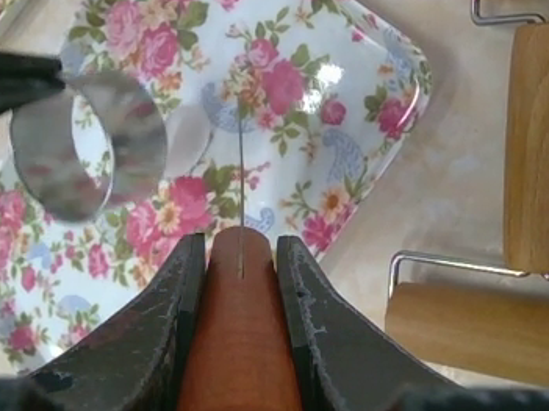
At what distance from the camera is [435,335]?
0.263m

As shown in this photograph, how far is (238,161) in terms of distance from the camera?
344 mm

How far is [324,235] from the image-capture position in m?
0.318

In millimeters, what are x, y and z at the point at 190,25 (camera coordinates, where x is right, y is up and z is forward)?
(-46, 98, 362)

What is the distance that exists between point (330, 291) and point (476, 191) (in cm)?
18.9

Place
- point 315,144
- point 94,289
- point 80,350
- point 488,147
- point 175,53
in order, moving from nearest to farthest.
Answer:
point 80,350 < point 488,147 < point 315,144 < point 175,53 < point 94,289

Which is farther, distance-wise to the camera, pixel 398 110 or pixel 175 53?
pixel 175 53

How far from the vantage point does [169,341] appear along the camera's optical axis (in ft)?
0.290

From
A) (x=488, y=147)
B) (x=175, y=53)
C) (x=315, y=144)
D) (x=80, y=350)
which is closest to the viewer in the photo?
(x=80, y=350)

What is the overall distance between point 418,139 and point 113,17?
205 mm

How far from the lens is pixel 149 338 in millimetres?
90

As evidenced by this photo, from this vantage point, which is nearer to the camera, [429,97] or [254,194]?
[429,97]

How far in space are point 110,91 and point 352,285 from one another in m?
0.139

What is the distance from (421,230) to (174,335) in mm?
217

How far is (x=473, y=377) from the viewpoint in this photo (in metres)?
0.276

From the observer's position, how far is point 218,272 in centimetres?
12.5

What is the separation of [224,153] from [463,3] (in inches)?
5.43

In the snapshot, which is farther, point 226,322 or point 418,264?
point 418,264

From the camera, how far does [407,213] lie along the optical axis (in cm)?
29.8

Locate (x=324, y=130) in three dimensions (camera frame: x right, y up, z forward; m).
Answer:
(0.023, 0.036, 0.317)

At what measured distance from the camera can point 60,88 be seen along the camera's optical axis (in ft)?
0.969

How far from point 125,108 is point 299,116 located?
0.274 ft

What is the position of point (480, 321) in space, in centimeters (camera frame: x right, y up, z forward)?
(7.8, -4.3, 25.9)
